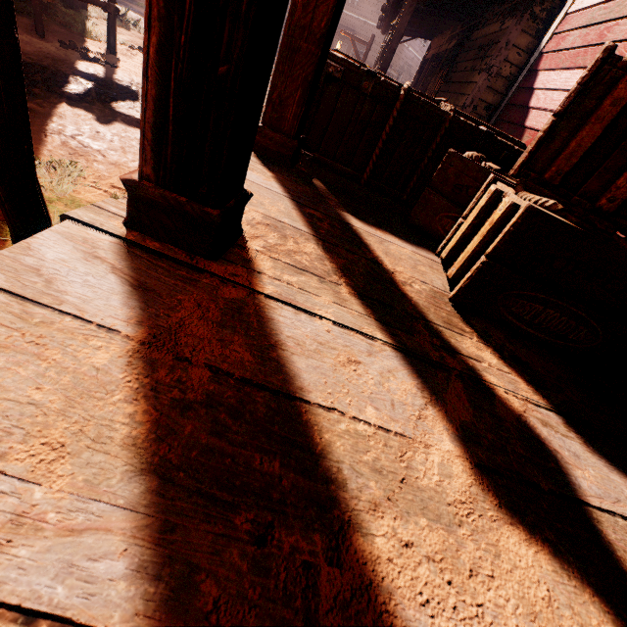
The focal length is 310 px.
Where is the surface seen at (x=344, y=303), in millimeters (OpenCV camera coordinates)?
(133, -44, 1350)

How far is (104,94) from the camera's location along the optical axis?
5168 mm

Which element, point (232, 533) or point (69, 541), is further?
point (232, 533)

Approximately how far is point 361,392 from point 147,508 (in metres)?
0.63

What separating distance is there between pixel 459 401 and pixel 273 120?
2304mm

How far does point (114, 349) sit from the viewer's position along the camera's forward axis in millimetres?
788

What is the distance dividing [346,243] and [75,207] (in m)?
2.48

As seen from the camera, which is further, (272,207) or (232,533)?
(272,207)

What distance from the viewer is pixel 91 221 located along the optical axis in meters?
1.10

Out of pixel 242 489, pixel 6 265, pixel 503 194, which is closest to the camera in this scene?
pixel 242 489

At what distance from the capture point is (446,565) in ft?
2.29

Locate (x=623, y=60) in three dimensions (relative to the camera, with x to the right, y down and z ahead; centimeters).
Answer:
(136, -111, 137)

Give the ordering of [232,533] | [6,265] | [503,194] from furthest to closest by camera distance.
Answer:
[503,194] → [6,265] → [232,533]

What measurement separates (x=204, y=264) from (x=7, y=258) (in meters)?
0.53

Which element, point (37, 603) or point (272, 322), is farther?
point (272, 322)

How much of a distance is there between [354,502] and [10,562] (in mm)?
610

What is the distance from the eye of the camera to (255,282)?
1200 millimetres

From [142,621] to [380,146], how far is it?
10.4 feet

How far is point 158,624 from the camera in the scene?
0.48 metres

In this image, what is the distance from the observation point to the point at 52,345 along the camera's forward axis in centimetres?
74

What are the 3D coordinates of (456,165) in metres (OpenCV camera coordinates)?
(1.04, -1.08, 2.28)

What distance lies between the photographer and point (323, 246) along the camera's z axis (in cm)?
170

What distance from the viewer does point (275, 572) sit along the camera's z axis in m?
0.58
